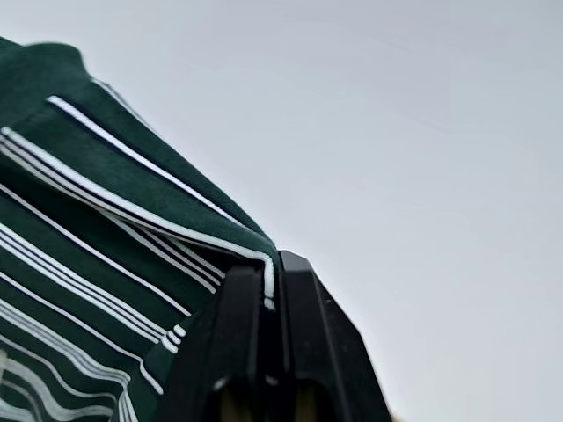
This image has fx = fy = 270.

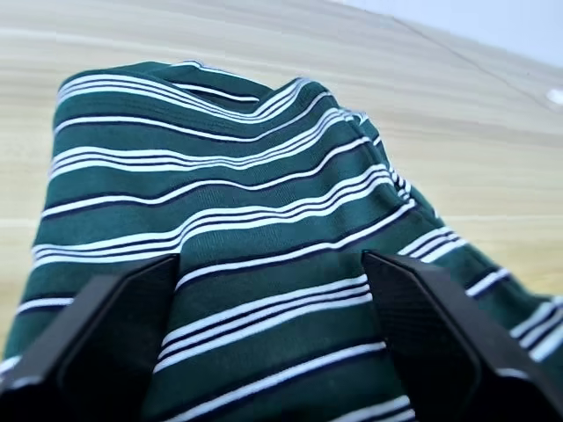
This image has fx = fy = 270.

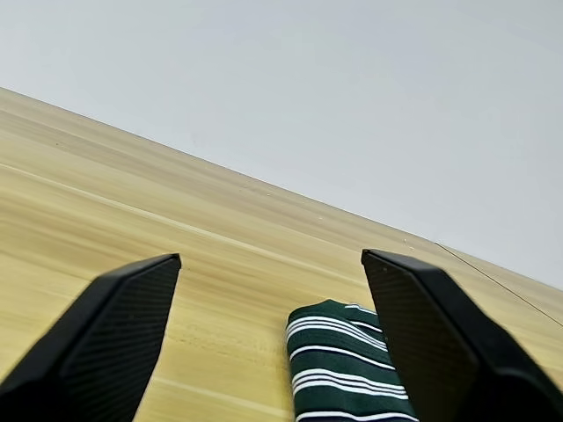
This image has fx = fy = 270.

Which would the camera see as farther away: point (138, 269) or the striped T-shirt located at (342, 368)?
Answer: The striped T-shirt located at (342, 368).
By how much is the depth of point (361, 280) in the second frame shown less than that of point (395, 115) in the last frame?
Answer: 40.0 cm.
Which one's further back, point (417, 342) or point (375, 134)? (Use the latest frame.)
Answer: Point (375, 134).
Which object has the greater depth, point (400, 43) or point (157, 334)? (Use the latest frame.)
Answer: Point (400, 43).
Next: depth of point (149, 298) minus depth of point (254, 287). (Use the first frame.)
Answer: 3.3 cm.
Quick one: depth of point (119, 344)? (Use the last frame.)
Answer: 6.4 cm.
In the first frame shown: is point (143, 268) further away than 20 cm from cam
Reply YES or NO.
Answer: NO.
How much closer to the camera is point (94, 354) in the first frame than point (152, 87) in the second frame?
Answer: 4.0 cm.
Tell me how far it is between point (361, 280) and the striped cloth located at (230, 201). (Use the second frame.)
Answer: 7.0 cm.
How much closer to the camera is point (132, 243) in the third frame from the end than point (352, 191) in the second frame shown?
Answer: 4.4 cm.
